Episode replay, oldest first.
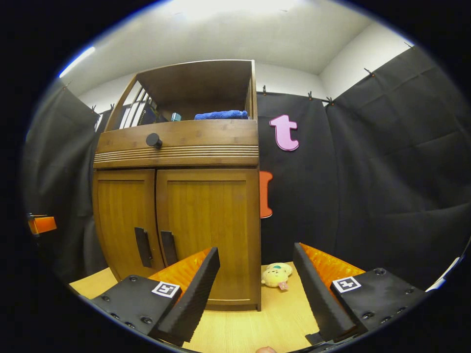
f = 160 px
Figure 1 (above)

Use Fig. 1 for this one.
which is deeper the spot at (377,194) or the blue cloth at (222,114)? The spot at (377,194), it's more distant.
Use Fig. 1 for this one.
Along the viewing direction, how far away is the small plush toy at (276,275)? Close to 25.1 in.
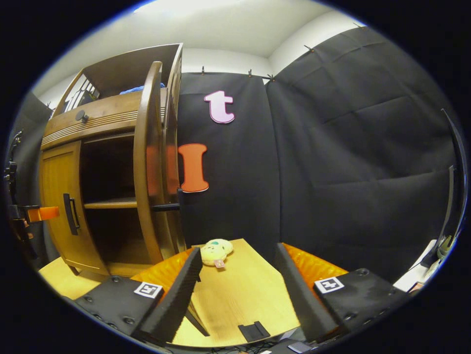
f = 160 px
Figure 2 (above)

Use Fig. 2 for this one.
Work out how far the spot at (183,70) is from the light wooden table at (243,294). roughly 68.6 in
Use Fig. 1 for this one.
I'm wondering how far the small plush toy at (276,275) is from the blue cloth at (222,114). Just about 33.8 in.
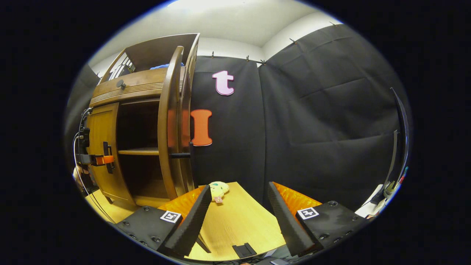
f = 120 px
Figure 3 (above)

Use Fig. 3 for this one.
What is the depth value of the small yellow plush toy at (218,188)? Roughly 29.0 in from the viewpoint.
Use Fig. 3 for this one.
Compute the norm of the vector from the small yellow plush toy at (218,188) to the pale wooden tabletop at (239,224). approx 14.5 in
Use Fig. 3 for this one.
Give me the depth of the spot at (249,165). I'd estimate 42.7 in.
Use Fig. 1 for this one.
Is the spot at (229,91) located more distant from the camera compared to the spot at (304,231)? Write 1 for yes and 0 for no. 0
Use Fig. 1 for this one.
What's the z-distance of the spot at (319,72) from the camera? 77.2 in, roughly.
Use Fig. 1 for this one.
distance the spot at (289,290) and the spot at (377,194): Approximately 30.8 in.
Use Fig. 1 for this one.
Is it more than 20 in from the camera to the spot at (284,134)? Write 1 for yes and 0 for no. 1
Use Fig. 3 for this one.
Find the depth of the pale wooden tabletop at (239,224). The depth is 15.8 in.
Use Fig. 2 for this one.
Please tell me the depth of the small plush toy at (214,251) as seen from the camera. 27.6 in, roughly.
